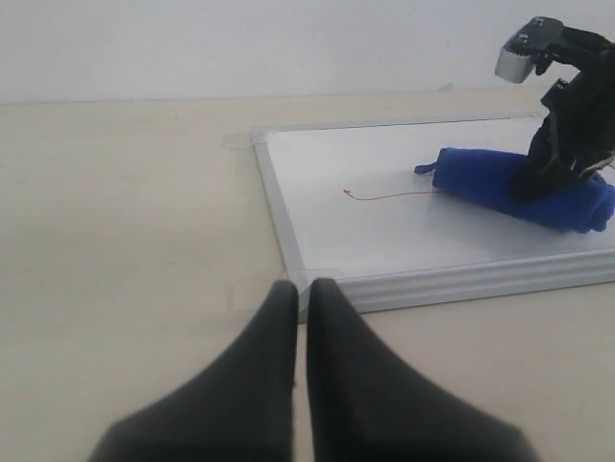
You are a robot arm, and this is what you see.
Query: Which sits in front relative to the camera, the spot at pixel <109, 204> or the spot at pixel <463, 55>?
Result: The spot at pixel <109, 204> is closest.
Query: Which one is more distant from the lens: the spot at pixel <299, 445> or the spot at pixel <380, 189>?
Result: The spot at pixel <380, 189> is deeper.
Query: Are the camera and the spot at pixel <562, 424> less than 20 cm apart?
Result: no
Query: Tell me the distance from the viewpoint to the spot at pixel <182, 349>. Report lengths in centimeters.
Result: The camera is 31.7 cm from the spot at pixel <182, 349>.
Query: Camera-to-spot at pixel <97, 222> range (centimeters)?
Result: Roughly 42.8 cm from the viewpoint.
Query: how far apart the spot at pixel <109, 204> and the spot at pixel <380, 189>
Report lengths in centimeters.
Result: Roughly 26.2 cm.
